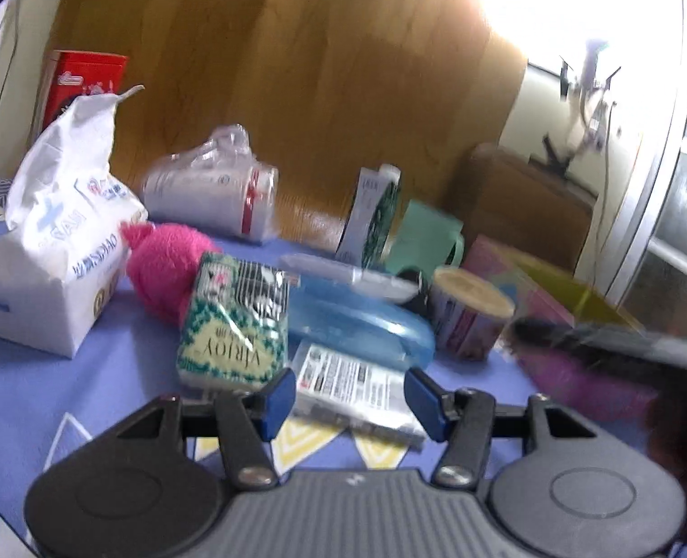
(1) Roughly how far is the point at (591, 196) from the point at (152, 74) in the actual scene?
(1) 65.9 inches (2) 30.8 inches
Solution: 2
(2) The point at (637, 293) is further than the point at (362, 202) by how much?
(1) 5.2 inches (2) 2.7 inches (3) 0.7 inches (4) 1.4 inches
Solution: 1
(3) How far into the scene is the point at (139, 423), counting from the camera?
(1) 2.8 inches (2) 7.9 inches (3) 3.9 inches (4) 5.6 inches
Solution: 1
